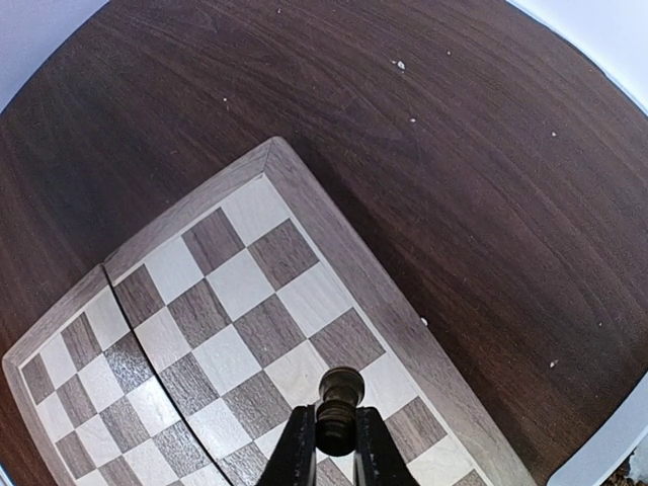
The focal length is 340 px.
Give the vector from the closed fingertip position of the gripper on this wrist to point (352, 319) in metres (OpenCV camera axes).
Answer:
(0.011, -0.012, 0.088)

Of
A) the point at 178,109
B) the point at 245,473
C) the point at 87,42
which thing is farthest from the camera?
the point at 87,42

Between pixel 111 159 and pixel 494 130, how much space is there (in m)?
0.304

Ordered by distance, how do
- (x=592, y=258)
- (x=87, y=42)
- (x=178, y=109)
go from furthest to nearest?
(x=87, y=42) → (x=178, y=109) → (x=592, y=258)

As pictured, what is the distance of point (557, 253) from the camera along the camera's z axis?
20.9 centimetres

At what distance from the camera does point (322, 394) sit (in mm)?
121

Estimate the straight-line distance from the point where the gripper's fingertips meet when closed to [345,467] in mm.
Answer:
98

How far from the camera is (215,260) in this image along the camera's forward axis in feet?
0.621

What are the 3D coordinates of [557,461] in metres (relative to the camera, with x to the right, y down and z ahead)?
(0.165, 0.159, 0.173)

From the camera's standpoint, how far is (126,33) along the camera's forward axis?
0.275m

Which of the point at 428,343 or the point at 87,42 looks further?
the point at 87,42

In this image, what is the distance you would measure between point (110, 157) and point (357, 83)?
0.208 m

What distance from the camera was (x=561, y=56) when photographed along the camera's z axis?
0.253 meters

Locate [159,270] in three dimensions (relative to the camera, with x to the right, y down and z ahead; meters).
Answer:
(-0.101, 0.018, 0.188)

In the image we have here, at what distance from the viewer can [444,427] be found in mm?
164

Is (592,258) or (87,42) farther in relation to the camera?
(87,42)

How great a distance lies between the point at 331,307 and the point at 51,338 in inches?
7.83

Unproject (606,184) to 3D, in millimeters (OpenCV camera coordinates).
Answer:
(234, -47, 220)

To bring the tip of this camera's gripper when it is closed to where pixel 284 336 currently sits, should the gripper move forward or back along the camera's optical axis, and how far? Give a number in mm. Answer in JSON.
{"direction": "forward", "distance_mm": 87}

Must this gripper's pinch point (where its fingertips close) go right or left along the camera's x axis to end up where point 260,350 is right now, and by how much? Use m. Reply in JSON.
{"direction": "left", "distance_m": 0.038}

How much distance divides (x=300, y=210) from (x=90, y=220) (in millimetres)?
174

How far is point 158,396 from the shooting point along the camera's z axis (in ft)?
0.560

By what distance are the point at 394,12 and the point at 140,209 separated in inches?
10.82

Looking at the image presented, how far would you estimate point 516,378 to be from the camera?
0.626ft

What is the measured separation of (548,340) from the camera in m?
0.195

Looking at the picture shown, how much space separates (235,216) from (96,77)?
0.241 metres

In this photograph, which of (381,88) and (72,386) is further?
(381,88)
